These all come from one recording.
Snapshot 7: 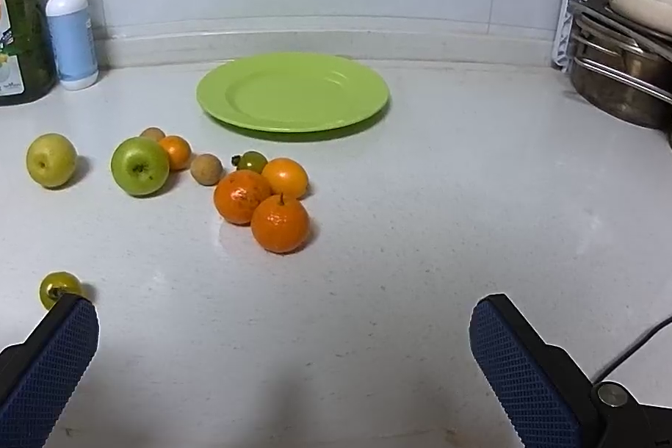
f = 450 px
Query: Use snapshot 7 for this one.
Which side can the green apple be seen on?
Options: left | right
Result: left
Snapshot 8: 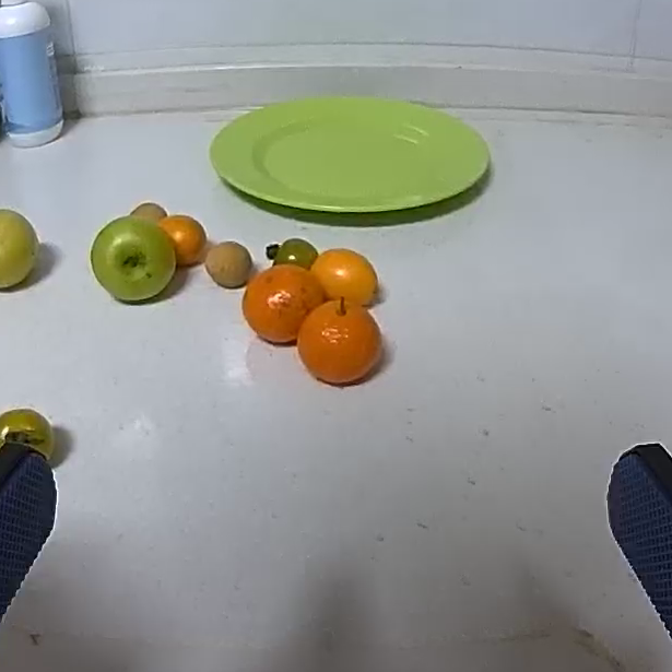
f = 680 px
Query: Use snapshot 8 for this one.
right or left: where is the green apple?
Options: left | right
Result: left
